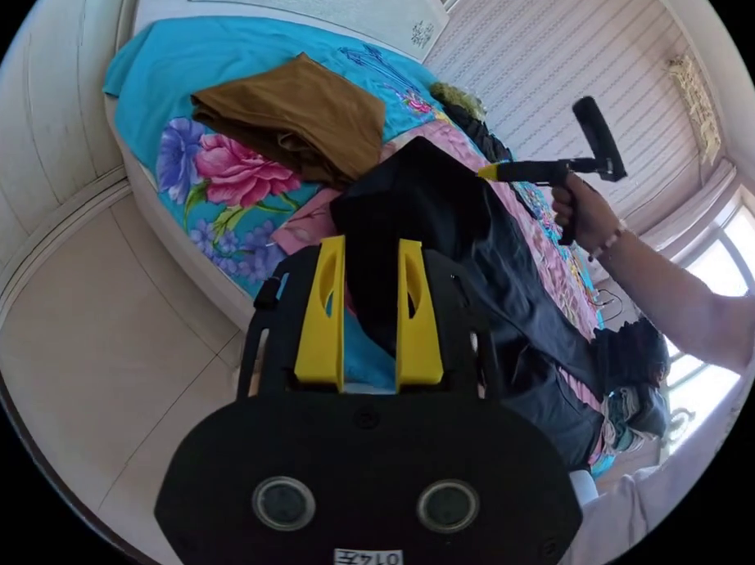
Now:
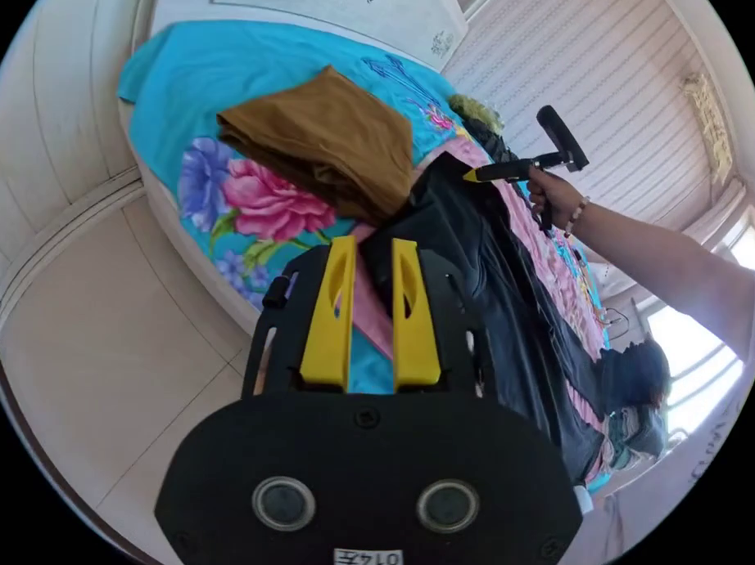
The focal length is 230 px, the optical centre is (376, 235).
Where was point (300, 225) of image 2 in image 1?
[265, 189]
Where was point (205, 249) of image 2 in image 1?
[180, 222]
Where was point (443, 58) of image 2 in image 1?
[424, 48]
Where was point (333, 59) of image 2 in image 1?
[308, 48]
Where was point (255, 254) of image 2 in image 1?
[225, 221]
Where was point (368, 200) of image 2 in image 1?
[331, 164]
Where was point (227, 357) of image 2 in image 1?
[215, 349]
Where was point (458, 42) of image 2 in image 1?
[439, 32]
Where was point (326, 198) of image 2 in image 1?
[291, 165]
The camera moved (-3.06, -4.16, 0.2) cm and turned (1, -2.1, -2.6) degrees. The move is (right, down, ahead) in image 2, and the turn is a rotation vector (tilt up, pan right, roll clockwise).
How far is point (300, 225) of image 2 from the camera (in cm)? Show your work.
In image 1: (265, 189)
Lens distortion: too large to triangulate
Estimated depth ~ 24.4 cm
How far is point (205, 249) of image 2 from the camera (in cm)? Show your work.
In image 1: (180, 222)
Lens distortion: too large to triangulate
Estimated depth ~ 22.9 cm
